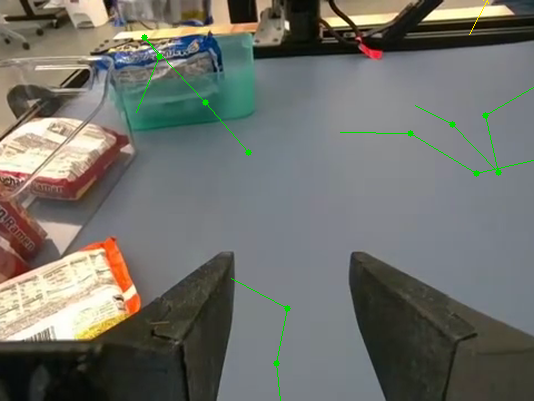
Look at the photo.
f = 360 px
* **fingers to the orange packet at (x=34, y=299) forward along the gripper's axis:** 118 millimetres
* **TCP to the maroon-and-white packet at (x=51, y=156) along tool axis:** 192 millimetres
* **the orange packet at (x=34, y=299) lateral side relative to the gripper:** Left
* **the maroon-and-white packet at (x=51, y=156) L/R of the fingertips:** Left
